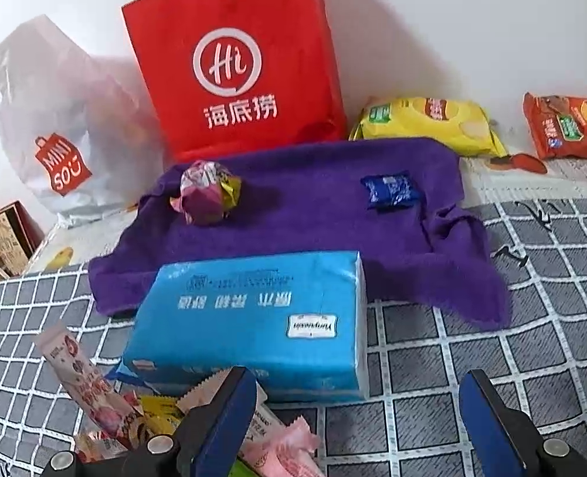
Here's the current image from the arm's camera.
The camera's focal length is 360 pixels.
- How far would I have to move to get from point 578,241 to point 389,135 in a straight line? Measure in inches. A rough figure will do. Use a full sentence.
- The distance of point 578,241 from point 389,135 is about 9 in.
- I'd like to know the distance between point 153,41 and point 384,437. Measure in inches. A rough figure will do. Use a full sentence.
- The distance of point 153,41 from point 384,437 is about 18 in.
- Please tell me the depth of point 578,241 as seen from the camera. Measure in inches. A rough figure will do. Use a full sentence.
- The range from the camera to point 578,241 is 10 in.
- please estimate depth for point 384,437
Measure in inches. A rough figure will do. Use a full sentence.
- Measured from the camera, point 384,437 is 7 in away.
- Distance of point 502,286 relative to point 359,387? Measure in inches. A rough figure will do. Use a full sentence.
- The real-world distance between point 359,387 and point 502,286 is approximately 5 in.
- I'd like the distance from the camera to point 359,387. Measure in inches. A rough figure will do. Use a full sentence.
- Point 359,387 appears at a camera distance of 7 in.
- Find the distance between point 153,41 and the camera. Measure in inches. A rough figure will do. Use a full sentence.
- Point 153,41 sits 14 in from the camera.
- How far does the camera sit from point 379,111? Measure in inches. A rough figure will do. Use a full sentence.
- The depth of point 379,111 is 17 in.
